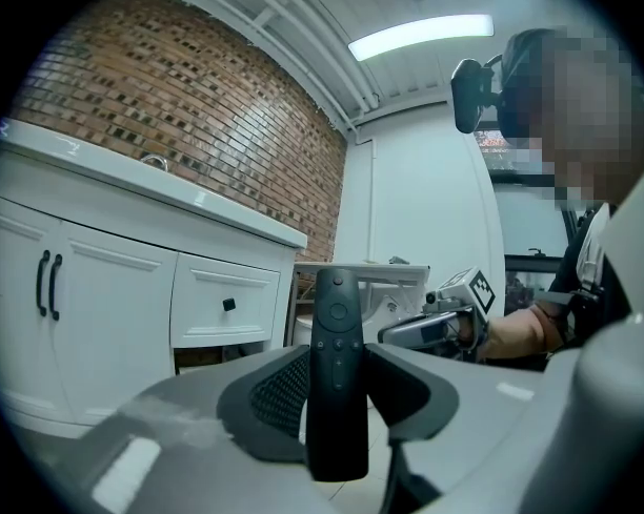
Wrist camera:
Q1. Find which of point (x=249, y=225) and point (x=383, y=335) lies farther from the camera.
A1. Point (x=249, y=225)

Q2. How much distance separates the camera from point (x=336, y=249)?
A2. ~147.1cm

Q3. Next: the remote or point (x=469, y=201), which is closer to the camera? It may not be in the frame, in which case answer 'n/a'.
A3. The remote

